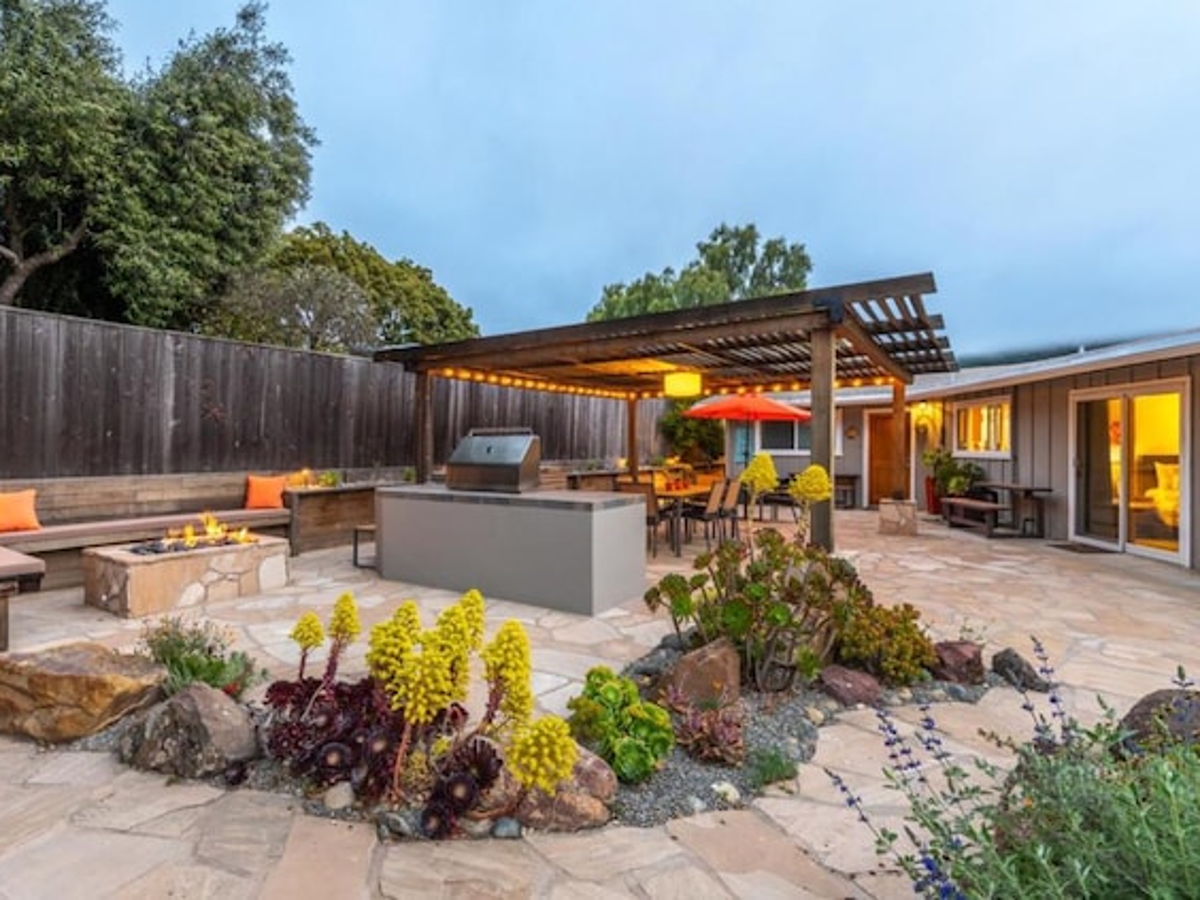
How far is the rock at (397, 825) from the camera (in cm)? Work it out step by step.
Edges: (377, 825), (416, 825)
Physical size ≈ 12.5 cm
Size in pixels = 416 − 377 = 39 px
Focal length ≈ 630 px
Depth = focal length × physical size ÷ size in pixels = 630 × 12.5 ÷ 39 = 201.9 cm
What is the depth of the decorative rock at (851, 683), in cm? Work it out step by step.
Edges: (819, 678), (882, 697)
Physical size ≈ 32.6 cm
Size in pixels = √((882 − 819)² + (697 − 678)²) = 66 px
Depth = focal length × physical size ÷ size in pixels = 630 × 32.6 ÷ 66 = 311.2 cm
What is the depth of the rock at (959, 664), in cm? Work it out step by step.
Edges: (933, 668), (985, 668)
Physical size ≈ 27.5 cm
Size in pixels = 985 − 933 = 52 px
Depth = focal length × physical size ÷ size in pixels = 630 × 27.5 ÷ 52 = 333.2 cm
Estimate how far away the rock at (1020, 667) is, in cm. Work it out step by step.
Edges: (994, 653), (1048, 690)
Physical size ≈ 34.3 cm
Size in pixels = √((1048 − 994)² + (690 − 653)²) = 65 px
Depth = focal length × physical size ÷ size in pixels = 630 × 34.3 ÷ 65 = 332.4 cm
